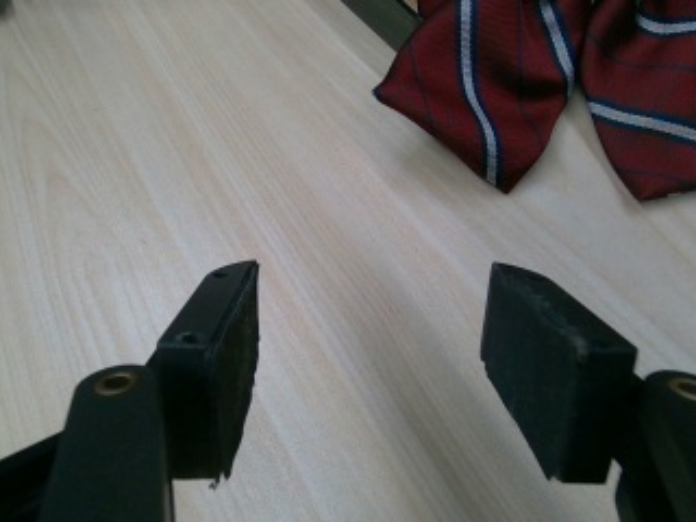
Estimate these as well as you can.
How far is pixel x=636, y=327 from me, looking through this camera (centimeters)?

roughly 15.3 cm

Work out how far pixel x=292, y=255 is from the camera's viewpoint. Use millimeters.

roughly 180 mm

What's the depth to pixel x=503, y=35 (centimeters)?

roughly 16.6 cm

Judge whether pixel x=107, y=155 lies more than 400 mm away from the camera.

no

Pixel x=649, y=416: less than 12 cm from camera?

yes

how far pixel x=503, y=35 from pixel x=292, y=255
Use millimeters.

roughly 108 mm

